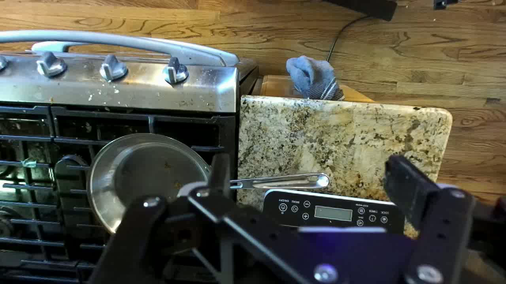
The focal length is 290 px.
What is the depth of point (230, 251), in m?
0.098
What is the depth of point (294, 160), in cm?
62.2
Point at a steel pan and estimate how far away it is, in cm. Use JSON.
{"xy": [148, 169], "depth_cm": 61.0}
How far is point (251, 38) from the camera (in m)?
1.452
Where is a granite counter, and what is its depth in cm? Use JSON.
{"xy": [335, 133], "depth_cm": 59.8}
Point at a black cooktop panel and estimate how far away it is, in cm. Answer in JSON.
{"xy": [333, 213], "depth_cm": 59.9}
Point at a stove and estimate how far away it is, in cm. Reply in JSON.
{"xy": [119, 90], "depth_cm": 55.3}
